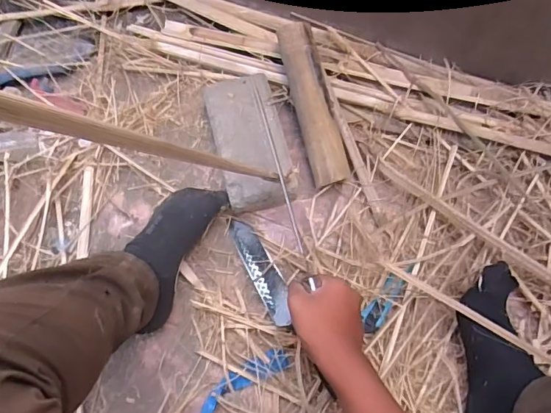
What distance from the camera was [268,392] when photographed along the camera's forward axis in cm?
61.7

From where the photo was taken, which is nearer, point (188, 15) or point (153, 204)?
point (153, 204)

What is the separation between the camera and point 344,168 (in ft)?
2.199

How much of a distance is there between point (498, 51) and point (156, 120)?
1.767ft

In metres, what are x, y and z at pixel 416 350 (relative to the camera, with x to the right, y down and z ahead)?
(0.191, 0.196, 0.607)

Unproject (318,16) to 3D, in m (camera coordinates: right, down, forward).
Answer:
(0.073, -0.321, 0.754)

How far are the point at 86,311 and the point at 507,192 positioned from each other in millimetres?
565

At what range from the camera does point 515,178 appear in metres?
0.650

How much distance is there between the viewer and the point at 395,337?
61.2 centimetres

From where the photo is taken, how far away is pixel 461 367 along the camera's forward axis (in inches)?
23.88

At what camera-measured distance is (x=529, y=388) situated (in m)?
0.507

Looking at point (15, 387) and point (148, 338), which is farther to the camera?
point (148, 338)

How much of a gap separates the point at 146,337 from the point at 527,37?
2.257 ft

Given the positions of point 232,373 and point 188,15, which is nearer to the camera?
point 232,373

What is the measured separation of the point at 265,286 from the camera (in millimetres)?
648

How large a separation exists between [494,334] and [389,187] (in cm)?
26.2

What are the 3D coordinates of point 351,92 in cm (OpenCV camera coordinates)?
(11.8, -17.7, 69.8)

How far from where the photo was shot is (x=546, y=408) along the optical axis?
0.483m

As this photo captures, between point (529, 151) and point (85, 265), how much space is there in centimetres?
62.4

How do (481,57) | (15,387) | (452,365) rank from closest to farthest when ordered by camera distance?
(15,387)
(452,365)
(481,57)

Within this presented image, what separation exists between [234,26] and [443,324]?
59.3 cm

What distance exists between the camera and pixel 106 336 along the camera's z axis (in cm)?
42.4

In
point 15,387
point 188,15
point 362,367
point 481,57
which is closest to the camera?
point 15,387
